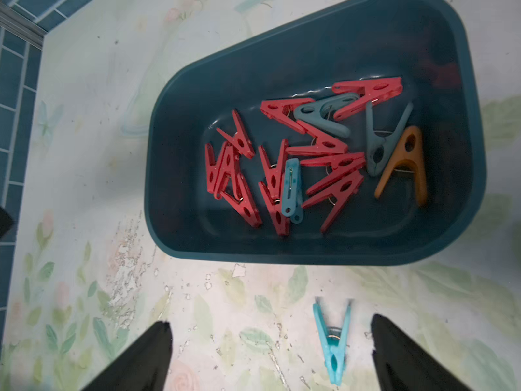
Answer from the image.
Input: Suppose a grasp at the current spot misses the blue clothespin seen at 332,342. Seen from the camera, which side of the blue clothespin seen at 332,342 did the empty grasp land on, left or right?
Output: left
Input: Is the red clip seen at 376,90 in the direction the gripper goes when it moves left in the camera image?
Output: no
